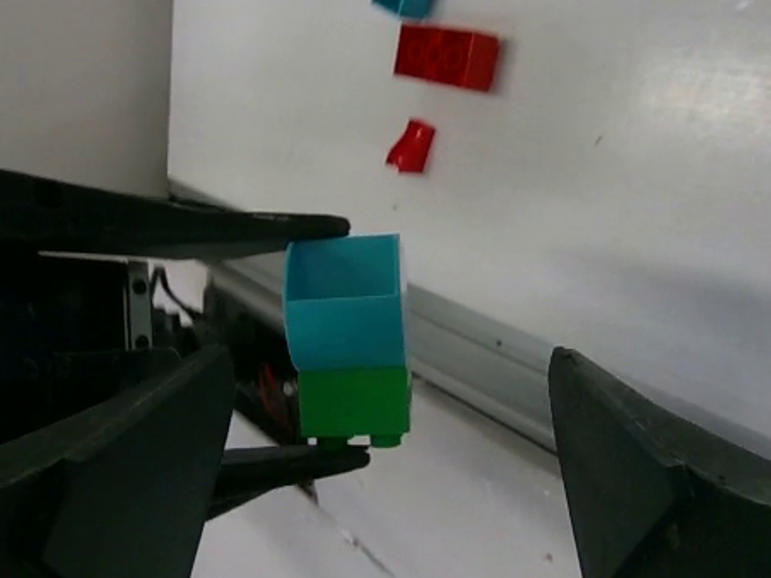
**Question:** Destination is the green brick located at (363, 401). Moving the red lego located at (452, 57) there: closer to the camera or farther from the camera?
**Answer:** closer

**Question:** which way do i move the gripper sideways to get away from the red lego located at (452, 57)?
**Answer:** left

